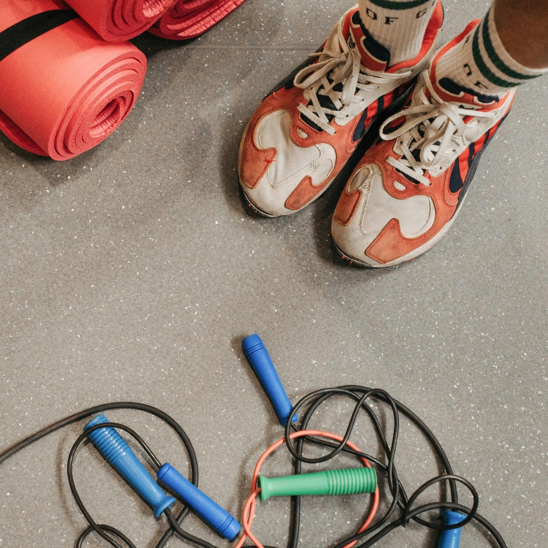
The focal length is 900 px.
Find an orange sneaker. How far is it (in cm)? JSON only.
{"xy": [415, 171], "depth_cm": 99.8}
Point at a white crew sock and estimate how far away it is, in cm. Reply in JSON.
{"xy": [484, 63], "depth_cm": 86.1}
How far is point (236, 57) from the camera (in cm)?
109.4
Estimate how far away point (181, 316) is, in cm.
102.6
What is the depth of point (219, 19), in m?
1.066
